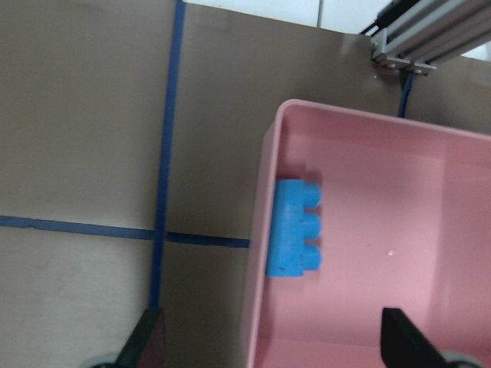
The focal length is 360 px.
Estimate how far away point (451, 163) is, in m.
0.403
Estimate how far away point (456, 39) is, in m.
0.307
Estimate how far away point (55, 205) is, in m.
0.351
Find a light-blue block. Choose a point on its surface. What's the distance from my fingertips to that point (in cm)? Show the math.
Where the fingertips would meet: at (275, 312), depth ≈ 16.0 cm
Light-blue block: at (292, 257), depth ≈ 34.6 cm
Forward = object depth - fingertip depth = 34.6 - 16.0 = 18.6 cm
Right of the fingertips ≈ 3.2 cm
Down from the fingertips ≈ 1.2 cm
Total distance = sqrt(forward^2 + right^2 + down^2) = sqrt(18.6^2 + 3.2^2 + 1.2^2) = 18.9 cm
